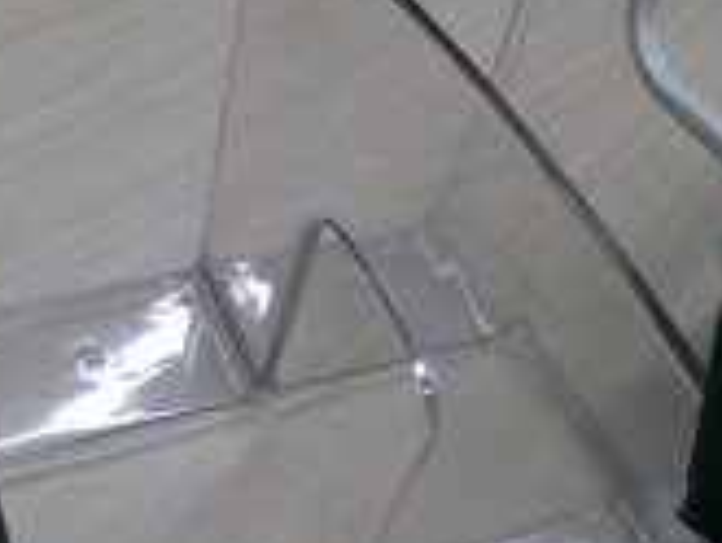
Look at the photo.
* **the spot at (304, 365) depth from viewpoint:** 26 cm
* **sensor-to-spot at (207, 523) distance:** 22 cm
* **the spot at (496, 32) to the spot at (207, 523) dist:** 25 cm
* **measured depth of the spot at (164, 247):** 28 cm
